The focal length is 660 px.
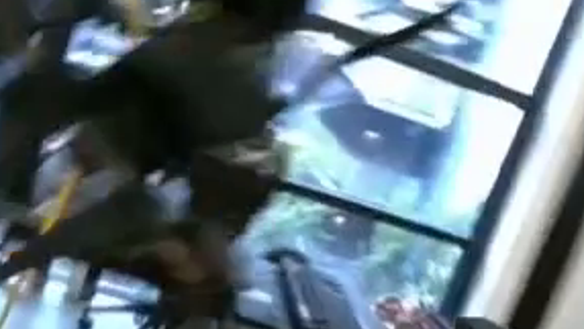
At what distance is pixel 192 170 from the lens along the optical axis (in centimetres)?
30.2

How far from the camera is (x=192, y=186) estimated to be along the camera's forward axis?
0.305 meters

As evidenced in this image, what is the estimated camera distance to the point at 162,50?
319 mm

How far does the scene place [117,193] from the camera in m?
0.308

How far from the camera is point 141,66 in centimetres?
31.3

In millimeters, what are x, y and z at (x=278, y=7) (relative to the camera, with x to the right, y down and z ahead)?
(-7, -80, 353)

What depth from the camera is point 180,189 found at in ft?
1.008

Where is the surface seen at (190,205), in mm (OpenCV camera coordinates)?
(-48, 20, 308)

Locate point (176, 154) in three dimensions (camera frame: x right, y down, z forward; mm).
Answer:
(-54, -4, 307)

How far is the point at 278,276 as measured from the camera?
1.523m

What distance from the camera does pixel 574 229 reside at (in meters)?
0.741

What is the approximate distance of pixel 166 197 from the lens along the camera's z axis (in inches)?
12.13
